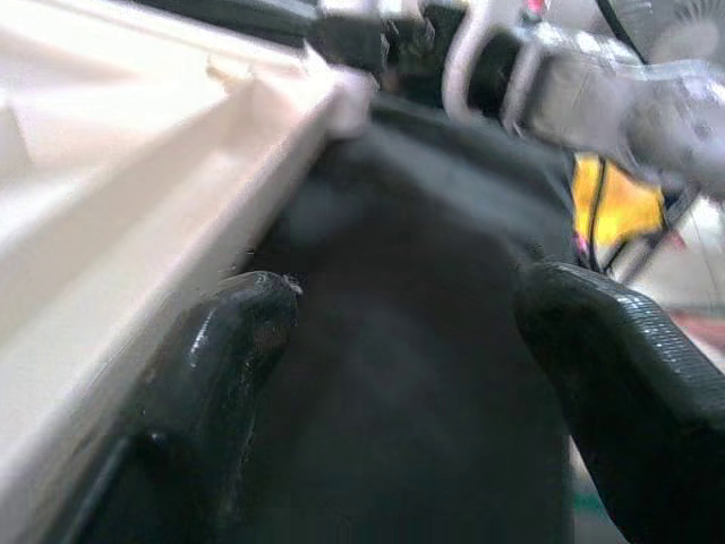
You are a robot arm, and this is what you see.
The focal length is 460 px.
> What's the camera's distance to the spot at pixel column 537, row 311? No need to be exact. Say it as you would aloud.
nine centimetres
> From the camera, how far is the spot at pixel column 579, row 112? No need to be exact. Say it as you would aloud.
twenty-two centimetres
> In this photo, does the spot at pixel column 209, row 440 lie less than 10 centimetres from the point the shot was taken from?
yes
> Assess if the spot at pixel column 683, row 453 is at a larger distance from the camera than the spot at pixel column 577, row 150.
no
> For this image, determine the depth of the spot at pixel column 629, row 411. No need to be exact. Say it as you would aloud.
seven centimetres
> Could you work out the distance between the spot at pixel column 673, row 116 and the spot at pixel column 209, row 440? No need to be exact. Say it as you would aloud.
twenty-four centimetres
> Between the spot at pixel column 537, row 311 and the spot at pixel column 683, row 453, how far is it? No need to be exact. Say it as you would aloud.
four centimetres
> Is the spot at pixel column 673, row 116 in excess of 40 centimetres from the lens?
no
